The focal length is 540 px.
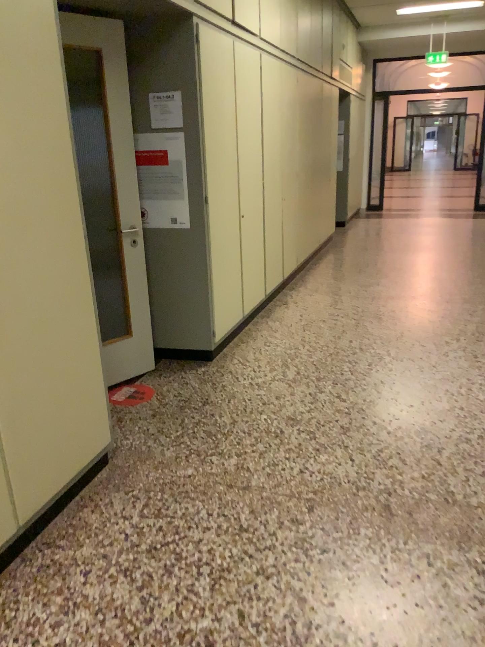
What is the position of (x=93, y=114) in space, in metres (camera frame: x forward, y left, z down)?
(3.50, 0.97, -1.32)

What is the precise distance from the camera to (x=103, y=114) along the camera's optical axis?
3404mm

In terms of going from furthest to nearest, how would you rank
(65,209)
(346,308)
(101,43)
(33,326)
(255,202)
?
(346,308), (255,202), (101,43), (65,209), (33,326)

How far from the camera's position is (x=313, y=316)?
4.72m

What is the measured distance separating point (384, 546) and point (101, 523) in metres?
1.13

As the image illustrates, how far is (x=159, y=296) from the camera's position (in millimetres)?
3713

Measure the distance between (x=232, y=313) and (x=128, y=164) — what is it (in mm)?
1391

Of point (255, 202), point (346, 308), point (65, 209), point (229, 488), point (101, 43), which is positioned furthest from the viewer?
point (346, 308)

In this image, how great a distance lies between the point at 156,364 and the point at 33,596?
2.04 m

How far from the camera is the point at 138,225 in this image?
3.39 m

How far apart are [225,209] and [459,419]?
79.3 inches

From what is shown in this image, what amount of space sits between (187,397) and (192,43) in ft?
7.02

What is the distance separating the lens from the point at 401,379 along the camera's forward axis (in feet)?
11.4

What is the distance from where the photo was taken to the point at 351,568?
1.95m

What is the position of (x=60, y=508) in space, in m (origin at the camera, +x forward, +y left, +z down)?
(2.25, 0.76, 0.81)

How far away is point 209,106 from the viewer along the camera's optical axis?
342 cm

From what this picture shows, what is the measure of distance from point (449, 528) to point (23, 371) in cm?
175

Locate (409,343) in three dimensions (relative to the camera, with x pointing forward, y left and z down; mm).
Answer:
(4039, -1266, 206)

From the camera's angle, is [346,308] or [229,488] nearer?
[229,488]

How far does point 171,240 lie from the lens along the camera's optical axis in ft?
11.7

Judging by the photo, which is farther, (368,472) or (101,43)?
(101,43)

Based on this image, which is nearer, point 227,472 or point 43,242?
point 43,242

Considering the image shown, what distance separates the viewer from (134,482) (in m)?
2.46
